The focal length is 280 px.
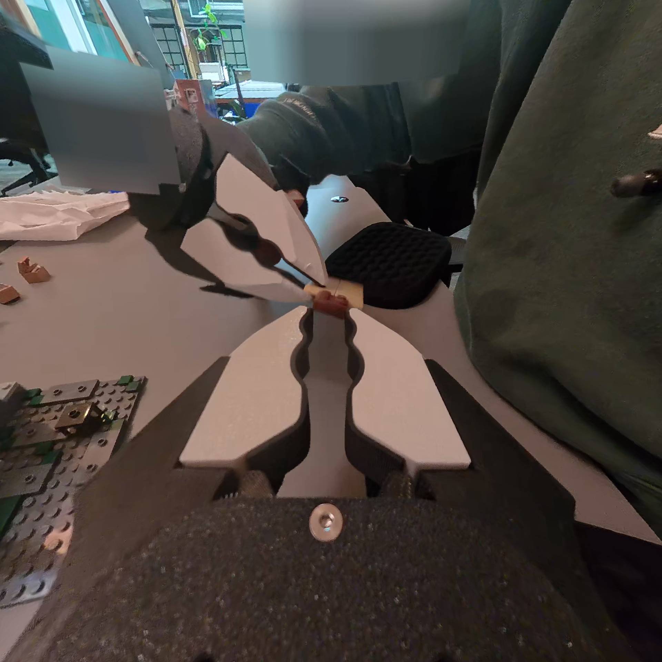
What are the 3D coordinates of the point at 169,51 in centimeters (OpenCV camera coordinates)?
(-250.4, -434.1, 431.4)

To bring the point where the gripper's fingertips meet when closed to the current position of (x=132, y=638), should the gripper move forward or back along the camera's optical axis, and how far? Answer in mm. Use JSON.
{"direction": "back", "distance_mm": 107}

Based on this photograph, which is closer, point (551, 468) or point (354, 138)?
point (551, 468)

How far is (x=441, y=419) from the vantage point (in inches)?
2.88

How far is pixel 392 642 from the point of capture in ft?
0.122

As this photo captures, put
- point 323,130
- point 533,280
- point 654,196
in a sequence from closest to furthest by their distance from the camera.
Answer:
point 654,196 → point 533,280 → point 323,130

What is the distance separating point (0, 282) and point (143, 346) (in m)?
0.251

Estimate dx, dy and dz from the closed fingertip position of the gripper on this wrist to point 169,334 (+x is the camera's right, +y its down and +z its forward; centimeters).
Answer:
(-15.1, 1.3, 11.8)

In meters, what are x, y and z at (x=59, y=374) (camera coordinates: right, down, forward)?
(-0.223, 0.035, 0.228)

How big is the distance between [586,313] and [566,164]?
0.096 metres

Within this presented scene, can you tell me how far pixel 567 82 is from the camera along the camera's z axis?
171mm

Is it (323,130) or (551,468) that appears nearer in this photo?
(551,468)

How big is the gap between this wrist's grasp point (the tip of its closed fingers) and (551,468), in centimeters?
16.9

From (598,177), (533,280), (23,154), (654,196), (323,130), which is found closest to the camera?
(654,196)

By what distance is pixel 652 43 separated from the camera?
0.457 ft

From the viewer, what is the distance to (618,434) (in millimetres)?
158

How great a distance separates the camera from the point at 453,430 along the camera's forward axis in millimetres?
71

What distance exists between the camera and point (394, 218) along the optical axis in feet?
2.694

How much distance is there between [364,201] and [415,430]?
53.5 cm

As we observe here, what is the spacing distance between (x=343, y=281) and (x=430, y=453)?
0.109 m

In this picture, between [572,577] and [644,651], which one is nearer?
[572,577]

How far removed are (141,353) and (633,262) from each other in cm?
34.4

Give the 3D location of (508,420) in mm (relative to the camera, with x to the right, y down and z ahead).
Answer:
(125, 63, 196)

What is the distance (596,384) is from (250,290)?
205mm

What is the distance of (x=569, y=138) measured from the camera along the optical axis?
0.175 metres

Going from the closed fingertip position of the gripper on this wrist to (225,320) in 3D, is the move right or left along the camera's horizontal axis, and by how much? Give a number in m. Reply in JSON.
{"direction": "left", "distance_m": 0.104}

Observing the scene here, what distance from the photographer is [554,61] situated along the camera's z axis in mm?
176
